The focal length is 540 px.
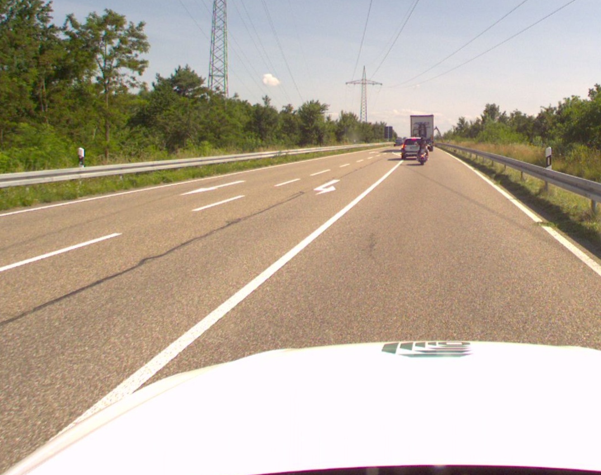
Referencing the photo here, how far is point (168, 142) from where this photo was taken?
136 ft

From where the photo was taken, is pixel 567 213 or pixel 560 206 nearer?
pixel 567 213

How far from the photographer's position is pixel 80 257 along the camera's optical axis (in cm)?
798

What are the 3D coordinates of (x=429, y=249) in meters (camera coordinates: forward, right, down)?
(7.31, 1.78, 0.17)

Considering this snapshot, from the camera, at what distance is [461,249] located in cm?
722

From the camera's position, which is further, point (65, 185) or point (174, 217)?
point (65, 185)

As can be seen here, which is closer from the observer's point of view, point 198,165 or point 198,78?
point 198,165

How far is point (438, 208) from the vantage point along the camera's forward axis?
11358 millimetres

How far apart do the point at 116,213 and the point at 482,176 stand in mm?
12719

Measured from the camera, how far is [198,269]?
22.5 feet

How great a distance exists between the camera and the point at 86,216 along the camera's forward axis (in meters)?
12.2

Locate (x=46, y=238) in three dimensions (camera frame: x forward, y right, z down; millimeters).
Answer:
(9715, -3811, -81)

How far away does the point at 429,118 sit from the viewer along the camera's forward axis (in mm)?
56774

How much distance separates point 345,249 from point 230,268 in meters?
1.61

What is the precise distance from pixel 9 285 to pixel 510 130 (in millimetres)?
67436

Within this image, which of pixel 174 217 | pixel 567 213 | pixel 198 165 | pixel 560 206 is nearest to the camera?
pixel 567 213

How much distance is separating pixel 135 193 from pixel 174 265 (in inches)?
411

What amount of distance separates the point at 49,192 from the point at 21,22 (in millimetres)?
20674

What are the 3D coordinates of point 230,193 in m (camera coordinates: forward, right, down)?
(16.24, -1.85, -1.30)

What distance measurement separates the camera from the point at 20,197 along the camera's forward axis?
14424 mm

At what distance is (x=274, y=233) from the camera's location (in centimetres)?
919

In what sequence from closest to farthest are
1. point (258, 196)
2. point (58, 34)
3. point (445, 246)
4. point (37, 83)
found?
point (445, 246)
point (258, 196)
point (37, 83)
point (58, 34)

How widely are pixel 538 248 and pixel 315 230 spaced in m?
3.95
